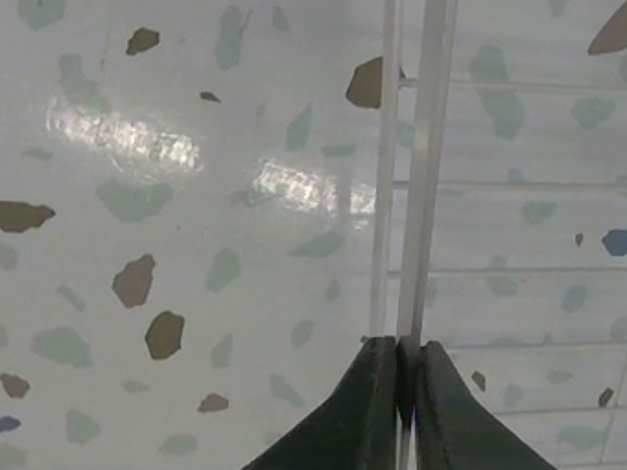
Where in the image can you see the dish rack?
[441,24]

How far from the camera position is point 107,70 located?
8.47 inches

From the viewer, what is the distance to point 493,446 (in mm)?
83

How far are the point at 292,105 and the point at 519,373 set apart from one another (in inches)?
5.45

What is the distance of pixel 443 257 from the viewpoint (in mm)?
250

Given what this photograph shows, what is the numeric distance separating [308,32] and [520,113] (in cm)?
7.2

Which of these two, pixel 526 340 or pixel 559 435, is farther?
pixel 559 435

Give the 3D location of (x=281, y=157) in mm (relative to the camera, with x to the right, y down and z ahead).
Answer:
(-9, -24, 230)

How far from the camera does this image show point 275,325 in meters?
0.26

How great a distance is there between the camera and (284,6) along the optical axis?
20.9cm

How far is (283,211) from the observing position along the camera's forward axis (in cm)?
23.9

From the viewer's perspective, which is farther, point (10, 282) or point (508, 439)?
point (10, 282)

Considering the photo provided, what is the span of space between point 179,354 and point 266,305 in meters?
0.04

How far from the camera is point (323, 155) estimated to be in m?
0.23

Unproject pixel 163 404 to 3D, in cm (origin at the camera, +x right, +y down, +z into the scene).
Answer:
(-5.4, 6.2, 27.1)

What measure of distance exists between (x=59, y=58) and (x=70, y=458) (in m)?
0.15

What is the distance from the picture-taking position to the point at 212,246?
0.24 metres

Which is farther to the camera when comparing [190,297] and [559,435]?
[559,435]
